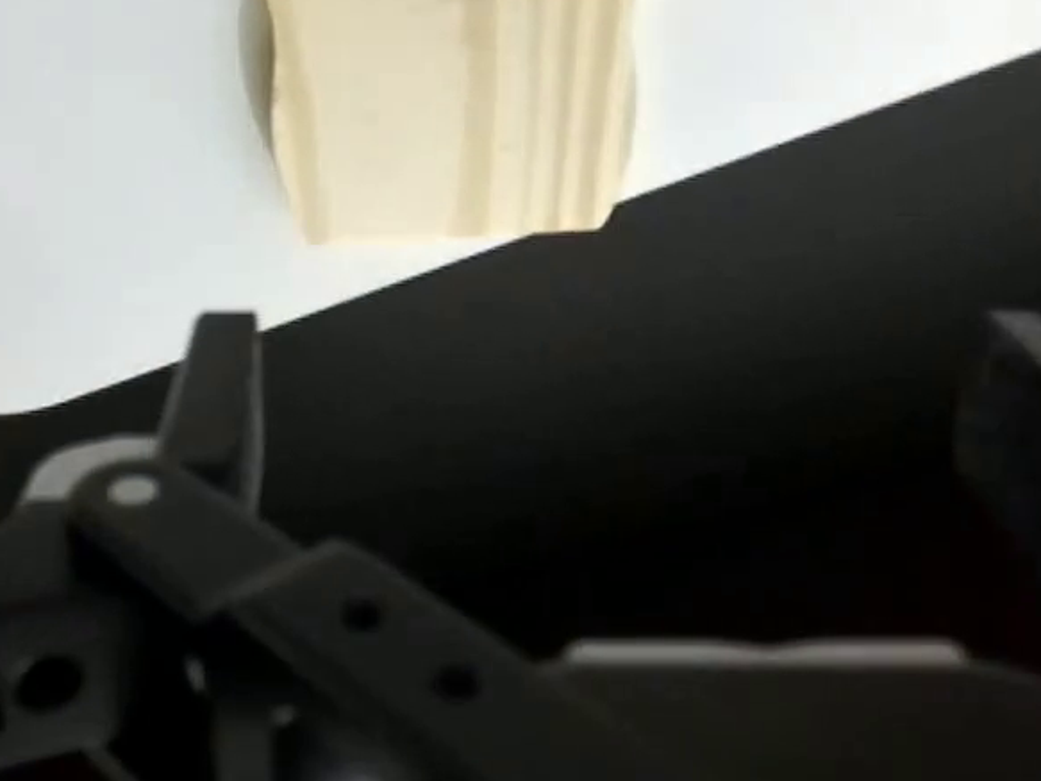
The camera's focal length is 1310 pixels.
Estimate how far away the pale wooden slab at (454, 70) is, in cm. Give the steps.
Physical span ≈ 6.3 cm
Opposite edges: (274, 79), (630, 63)
Span in the image = sqrt((630 - 274)^2 + (79 - 63)^2) = 356 px
Depth = focal length * physical span / span in the image = 1310 * 6.3 / 356 = 23.2 cm
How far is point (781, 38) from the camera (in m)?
0.233
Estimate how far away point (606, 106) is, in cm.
23.8
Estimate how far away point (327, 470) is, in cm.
73.3
